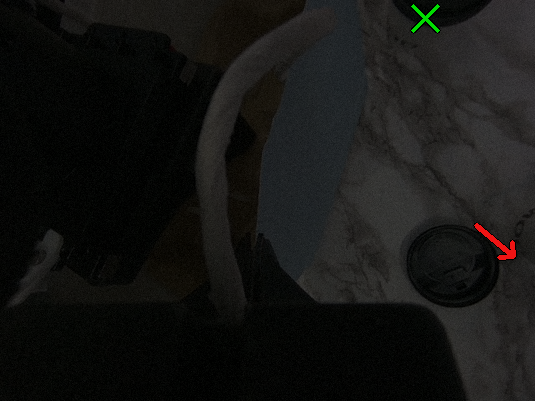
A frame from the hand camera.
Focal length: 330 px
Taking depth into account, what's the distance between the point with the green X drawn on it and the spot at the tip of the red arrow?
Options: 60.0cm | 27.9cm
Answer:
27.9cm
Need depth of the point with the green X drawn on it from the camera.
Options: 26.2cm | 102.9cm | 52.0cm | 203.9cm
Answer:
26.2cm
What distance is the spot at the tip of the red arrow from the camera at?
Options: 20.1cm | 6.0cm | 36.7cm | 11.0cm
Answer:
36.7cm
